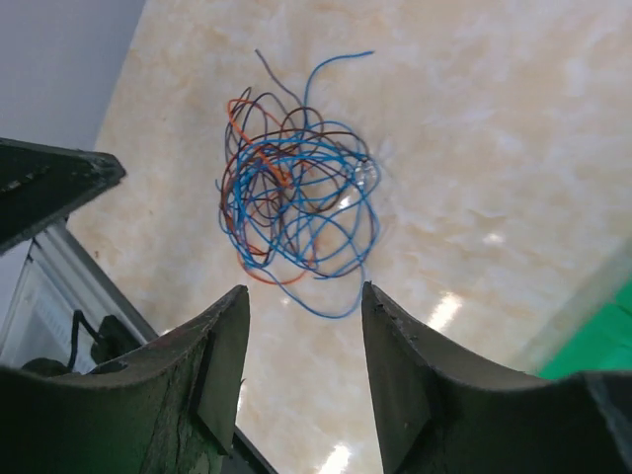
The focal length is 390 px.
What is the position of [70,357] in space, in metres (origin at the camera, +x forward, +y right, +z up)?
(0.522, -0.335, -0.161)

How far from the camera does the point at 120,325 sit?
0.482 m

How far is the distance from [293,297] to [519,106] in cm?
23.8

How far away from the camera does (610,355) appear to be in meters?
0.208

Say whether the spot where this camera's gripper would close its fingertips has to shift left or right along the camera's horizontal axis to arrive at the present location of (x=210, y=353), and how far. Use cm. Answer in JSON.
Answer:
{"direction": "left", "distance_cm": 2.0}

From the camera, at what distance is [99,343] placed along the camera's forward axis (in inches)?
19.40

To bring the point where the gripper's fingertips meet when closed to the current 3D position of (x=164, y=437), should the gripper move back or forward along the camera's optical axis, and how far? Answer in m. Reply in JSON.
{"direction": "back", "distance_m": 0.089}

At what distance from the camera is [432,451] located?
67 millimetres

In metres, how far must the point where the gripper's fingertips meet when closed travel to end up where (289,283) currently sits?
0.217

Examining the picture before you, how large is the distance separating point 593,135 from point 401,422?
252 millimetres

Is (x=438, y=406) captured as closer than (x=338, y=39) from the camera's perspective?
Yes

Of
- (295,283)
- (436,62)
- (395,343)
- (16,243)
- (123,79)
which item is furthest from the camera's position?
(123,79)

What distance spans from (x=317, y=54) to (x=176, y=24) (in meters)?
0.197

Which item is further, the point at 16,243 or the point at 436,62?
the point at 436,62

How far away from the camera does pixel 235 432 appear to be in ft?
1.311

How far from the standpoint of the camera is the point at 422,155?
0.301 metres

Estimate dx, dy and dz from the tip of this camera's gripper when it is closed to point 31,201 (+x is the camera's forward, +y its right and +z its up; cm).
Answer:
(4.3, -13.9, 3.9)

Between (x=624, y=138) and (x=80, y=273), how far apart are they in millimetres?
603

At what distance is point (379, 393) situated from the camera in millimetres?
110

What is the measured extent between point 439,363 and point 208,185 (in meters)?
0.371

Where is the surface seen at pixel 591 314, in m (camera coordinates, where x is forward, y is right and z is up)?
(0.250, 0.180, -0.049)

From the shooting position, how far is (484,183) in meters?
0.280

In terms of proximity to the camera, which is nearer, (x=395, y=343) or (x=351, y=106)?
(x=395, y=343)

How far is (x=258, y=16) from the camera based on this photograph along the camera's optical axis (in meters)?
0.376

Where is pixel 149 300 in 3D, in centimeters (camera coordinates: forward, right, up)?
(46.2, -19.9, -7.2)

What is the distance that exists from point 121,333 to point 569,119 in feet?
1.654

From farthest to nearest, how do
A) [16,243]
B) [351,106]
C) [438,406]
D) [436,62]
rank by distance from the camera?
[351,106]
[436,62]
[16,243]
[438,406]
